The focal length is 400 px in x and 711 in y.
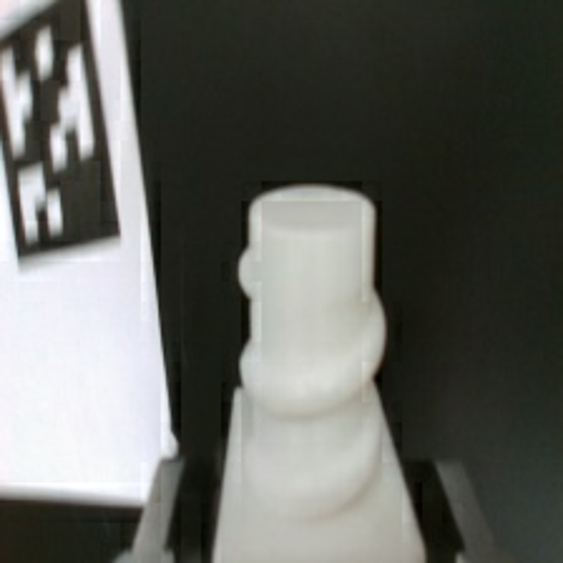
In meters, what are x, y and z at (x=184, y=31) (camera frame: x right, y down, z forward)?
(-0.028, -0.039, 0.112)

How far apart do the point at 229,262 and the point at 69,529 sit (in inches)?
3.71

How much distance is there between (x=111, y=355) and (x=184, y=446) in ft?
0.102

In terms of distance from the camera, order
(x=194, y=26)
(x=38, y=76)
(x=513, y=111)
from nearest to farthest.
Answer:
(x=513, y=111) → (x=194, y=26) → (x=38, y=76)

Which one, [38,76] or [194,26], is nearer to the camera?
[194,26]

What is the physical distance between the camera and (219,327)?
0.389ft

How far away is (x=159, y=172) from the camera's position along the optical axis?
120mm

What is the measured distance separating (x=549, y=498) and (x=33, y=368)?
16.5cm

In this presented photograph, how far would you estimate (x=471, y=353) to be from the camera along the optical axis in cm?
9.5

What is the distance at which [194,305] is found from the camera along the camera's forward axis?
12.1cm

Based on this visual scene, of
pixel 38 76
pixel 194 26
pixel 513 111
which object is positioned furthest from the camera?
pixel 38 76

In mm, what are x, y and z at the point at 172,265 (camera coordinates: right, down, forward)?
(-35, -2, 122)

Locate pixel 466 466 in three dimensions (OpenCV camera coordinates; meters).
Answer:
(0.045, 0.026, 0.099)

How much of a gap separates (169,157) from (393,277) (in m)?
0.067

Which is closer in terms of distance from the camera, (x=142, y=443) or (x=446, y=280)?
(x=446, y=280)

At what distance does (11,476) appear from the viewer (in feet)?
0.525

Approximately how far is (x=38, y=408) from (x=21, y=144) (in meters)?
0.055

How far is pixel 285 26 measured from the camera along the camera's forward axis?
4.01 inches

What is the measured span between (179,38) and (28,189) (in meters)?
0.068

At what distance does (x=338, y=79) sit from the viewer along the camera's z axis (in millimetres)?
99

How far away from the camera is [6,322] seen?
5.93 inches

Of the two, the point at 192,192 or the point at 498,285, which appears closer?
the point at 498,285

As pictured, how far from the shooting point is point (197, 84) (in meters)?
0.112
